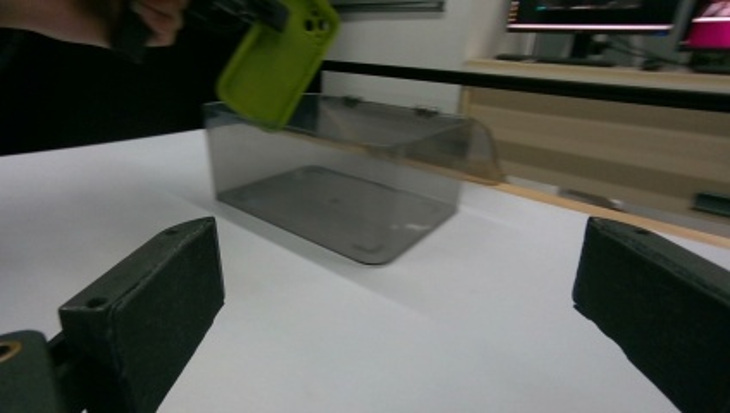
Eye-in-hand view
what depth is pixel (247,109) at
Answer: around 369 mm
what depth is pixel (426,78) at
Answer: around 1288 mm
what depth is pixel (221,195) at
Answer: around 388 mm
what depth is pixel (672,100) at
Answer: around 882 mm
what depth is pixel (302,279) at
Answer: around 273 mm
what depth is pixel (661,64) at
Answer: around 1212 mm
